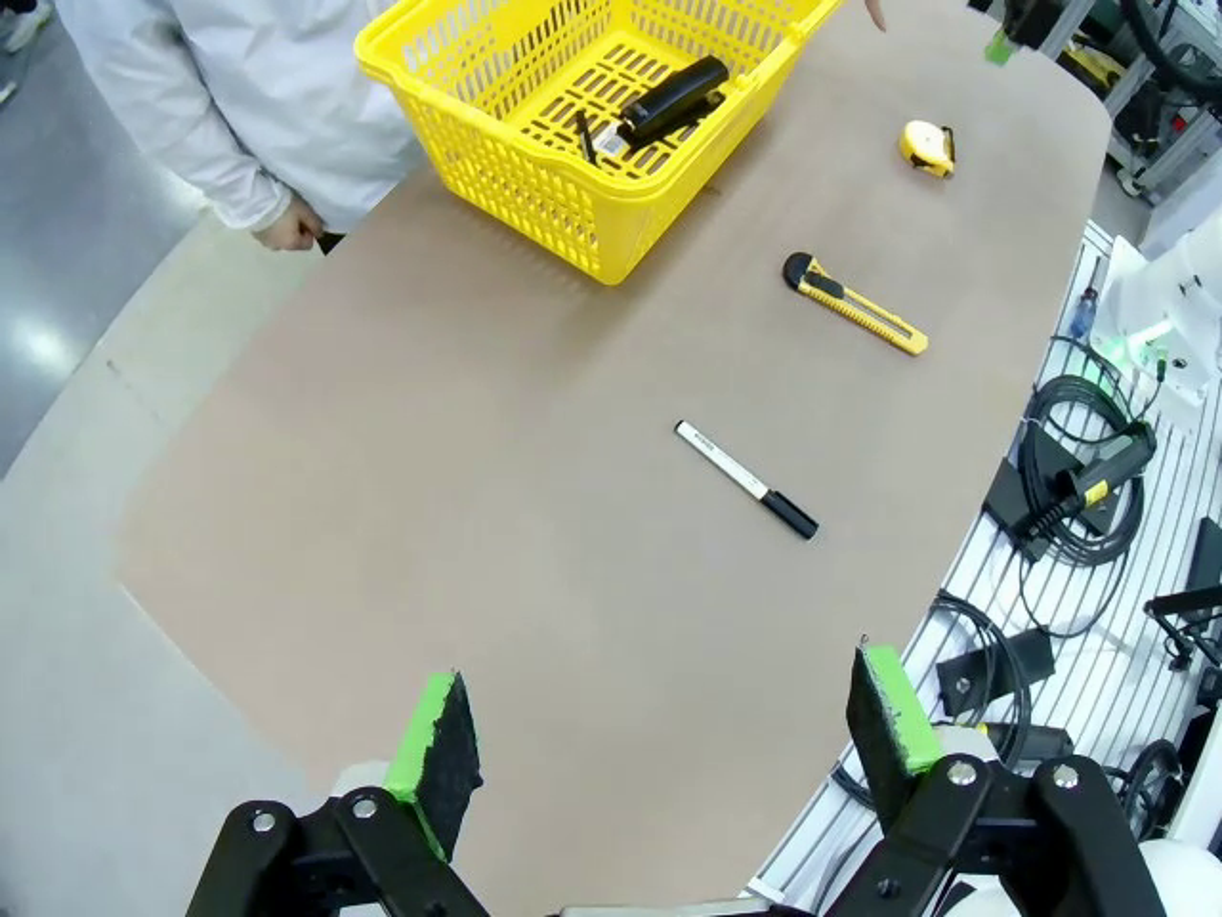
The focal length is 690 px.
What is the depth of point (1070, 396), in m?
0.729
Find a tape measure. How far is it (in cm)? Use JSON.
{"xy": [927, 144], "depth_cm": 60.8}
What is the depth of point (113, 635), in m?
1.258
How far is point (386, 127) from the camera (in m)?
0.644
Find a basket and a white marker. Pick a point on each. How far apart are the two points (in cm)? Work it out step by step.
Basket: pixel (493, 77), depth ≈ 54.1 cm
White marker: pixel (707, 447), depth ≈ 53.3 cm
Offset in the image plane ≈ 37.5 cm
Depth offset = 54.1 − 53.3 = 0.8 cm
Straight-line distance = √(offset in the image plane² + depth offset²) = √(37.5² + 0.8²) = 37.5 cm
